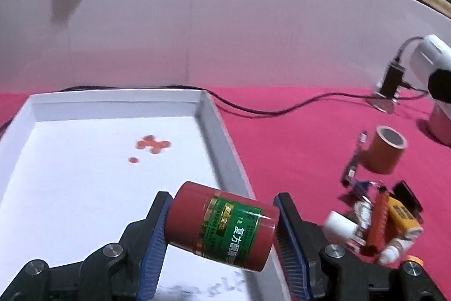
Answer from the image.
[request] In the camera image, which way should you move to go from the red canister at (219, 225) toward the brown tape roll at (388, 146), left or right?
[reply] right
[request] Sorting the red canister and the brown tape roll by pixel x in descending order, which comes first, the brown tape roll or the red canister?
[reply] the brown tape roll
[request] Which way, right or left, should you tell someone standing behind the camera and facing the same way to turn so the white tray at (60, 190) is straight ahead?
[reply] left
